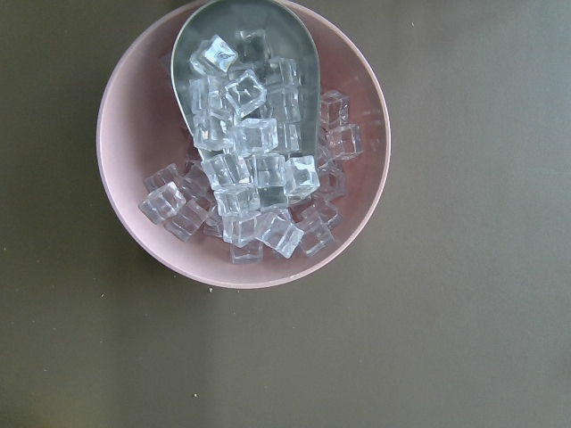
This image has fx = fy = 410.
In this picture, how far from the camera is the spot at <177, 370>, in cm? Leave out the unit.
38.1
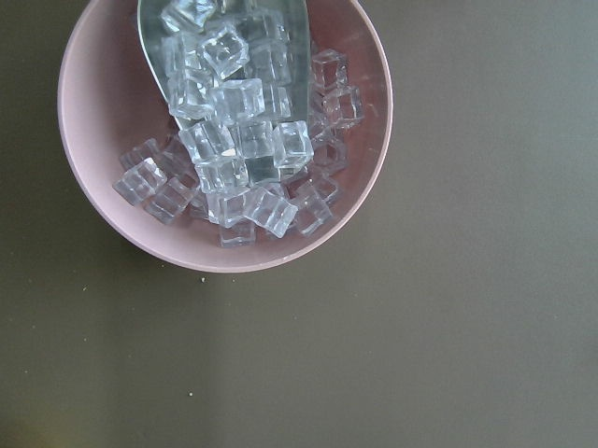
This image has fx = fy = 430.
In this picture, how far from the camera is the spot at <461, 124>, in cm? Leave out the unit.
35.6
